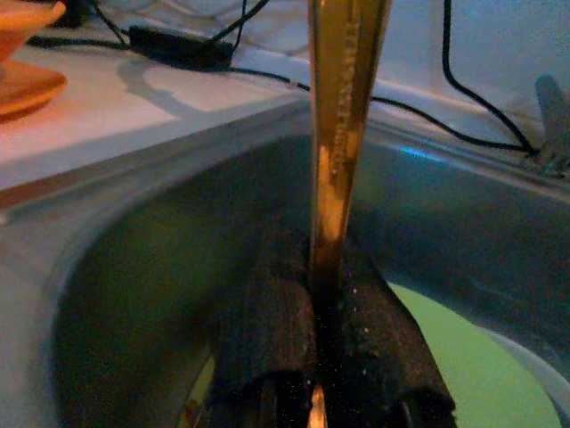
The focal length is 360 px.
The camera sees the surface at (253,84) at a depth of 434 millimeters.
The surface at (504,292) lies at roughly 355 millimeters from the camera.
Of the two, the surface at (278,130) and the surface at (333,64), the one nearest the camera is the surface at (333,64).
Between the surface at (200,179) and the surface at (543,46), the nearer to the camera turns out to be the surface at (200,179).
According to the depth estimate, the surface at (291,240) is 77 millimeters from the camera.
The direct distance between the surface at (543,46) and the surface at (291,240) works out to 387 millimeters.
